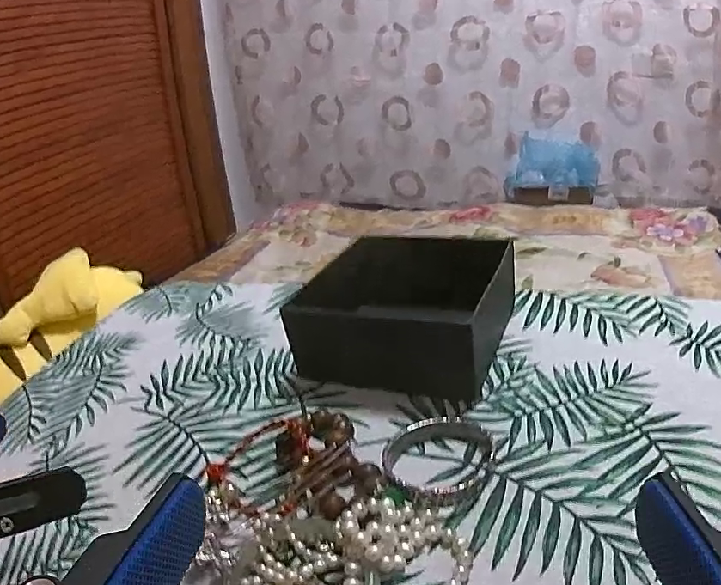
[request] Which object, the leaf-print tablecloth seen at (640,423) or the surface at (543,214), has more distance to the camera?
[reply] surface at (543,214)
